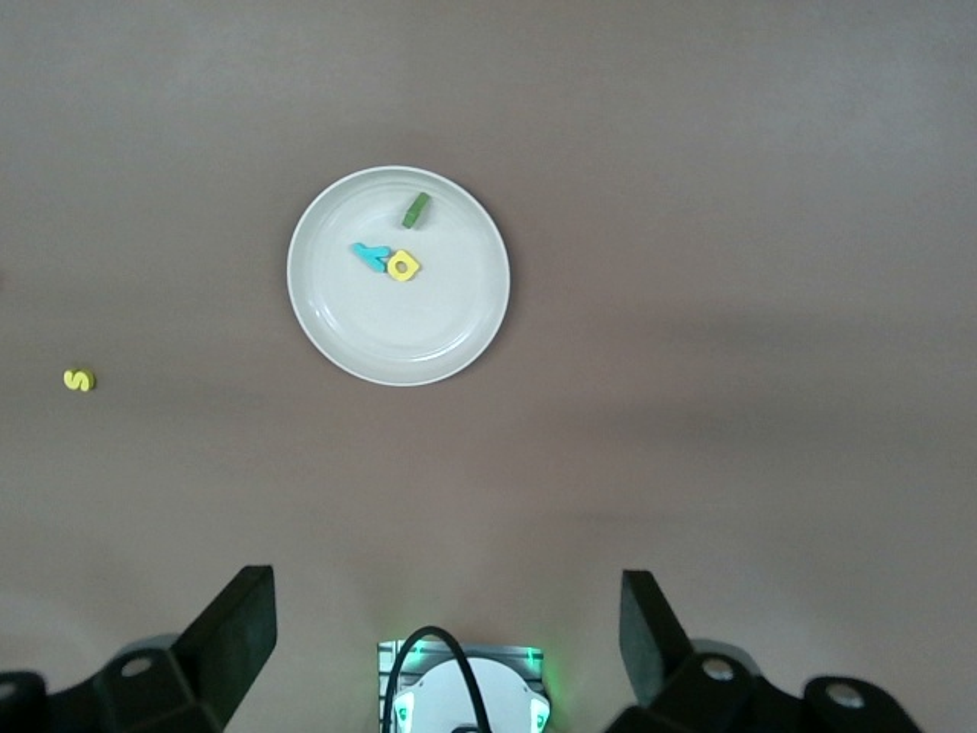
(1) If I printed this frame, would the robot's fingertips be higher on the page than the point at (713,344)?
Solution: No.
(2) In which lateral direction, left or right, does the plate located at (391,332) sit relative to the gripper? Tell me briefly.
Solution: Looks like left.
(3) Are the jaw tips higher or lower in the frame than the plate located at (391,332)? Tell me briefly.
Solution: In the frame, the jaw tips appear lower than the plate located at (391,332).
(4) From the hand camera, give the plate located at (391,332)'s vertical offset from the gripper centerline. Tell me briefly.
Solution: Nudge it 48 mm up.
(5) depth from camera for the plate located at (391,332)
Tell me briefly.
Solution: Roughly 564 mm.
